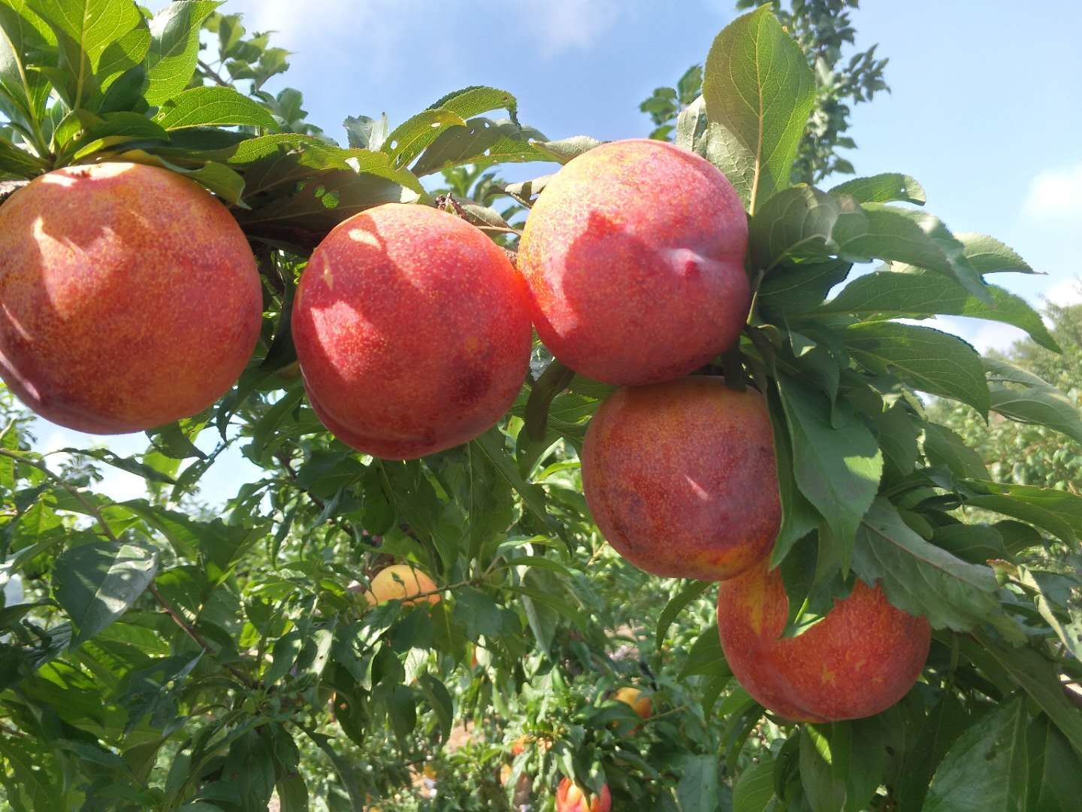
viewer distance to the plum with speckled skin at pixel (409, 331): 30 centimeters
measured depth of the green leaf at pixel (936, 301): 31 centimeters
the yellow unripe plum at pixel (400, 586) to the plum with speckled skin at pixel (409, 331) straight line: 48 centimeters
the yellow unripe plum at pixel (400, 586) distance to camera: 75 centimeters
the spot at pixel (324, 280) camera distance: 31 centimeters
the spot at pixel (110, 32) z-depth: 30 centimeters
